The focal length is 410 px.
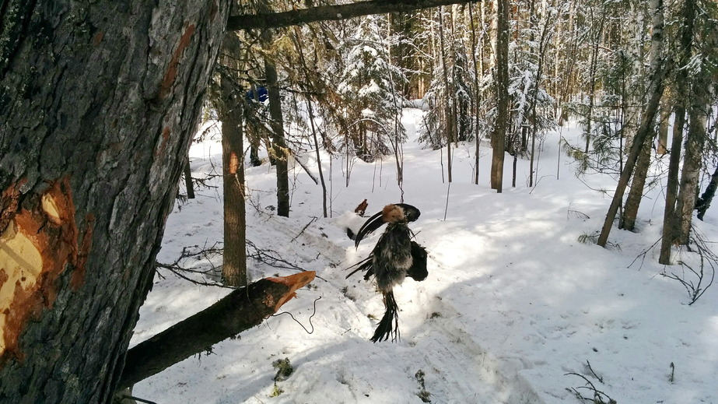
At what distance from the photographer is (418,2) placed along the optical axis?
1.21m

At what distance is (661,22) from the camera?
260 inches

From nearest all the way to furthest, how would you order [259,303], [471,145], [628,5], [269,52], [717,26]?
[259,303]
[269,52]
[717,26]
[628,5]
[471,145]

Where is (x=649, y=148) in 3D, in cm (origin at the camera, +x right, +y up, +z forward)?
(484, 89, 684)

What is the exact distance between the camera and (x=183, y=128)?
0.92m

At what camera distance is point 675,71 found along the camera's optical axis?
17.9 feet

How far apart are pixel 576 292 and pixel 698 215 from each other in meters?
4.82

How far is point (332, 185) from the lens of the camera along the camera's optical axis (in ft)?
39.6

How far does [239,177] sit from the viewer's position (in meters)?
5.29

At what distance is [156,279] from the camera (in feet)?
19.6

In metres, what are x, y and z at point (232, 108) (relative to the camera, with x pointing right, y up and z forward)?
(-1.44, 1.07, 4.71)

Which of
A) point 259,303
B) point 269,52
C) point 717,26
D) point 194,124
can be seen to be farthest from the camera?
point 717,26

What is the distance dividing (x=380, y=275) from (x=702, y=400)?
14.1 feet

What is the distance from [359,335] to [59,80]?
4.89 m

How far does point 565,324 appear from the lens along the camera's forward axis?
5.06 meters

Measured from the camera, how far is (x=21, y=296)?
75 cm

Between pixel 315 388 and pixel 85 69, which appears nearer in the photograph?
pixel 85 69

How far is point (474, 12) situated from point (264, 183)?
25.0ft

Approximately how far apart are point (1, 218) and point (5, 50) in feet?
0.93

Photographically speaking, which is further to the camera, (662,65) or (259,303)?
(662,65)

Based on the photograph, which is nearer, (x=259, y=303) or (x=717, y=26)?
(x=259, y=303)

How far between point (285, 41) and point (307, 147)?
14.2m

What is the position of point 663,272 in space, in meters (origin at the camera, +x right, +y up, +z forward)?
(4.36, -1.01, 5.87)
